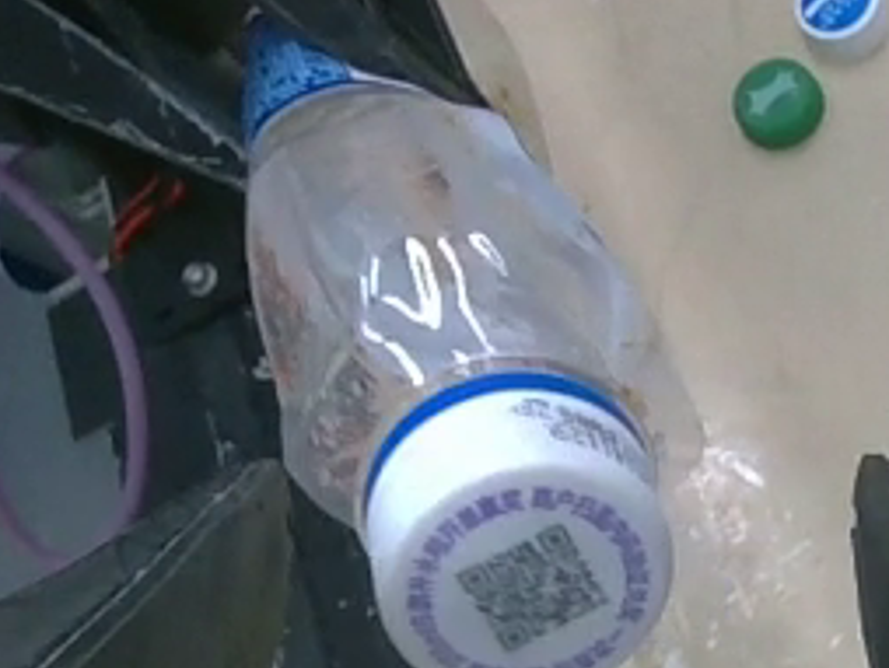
From the camera's view, the green cap at pixel [778, 103] is on which side of the white cap at pixel [516, 522]: right or left? Right.
Suppose I rotate this shot 90° clockwise to make it portrait. Will the green cap at pixel [778, 103] sit lower or higher in the frame than the white cap at pixel [516, 522]? Lower.
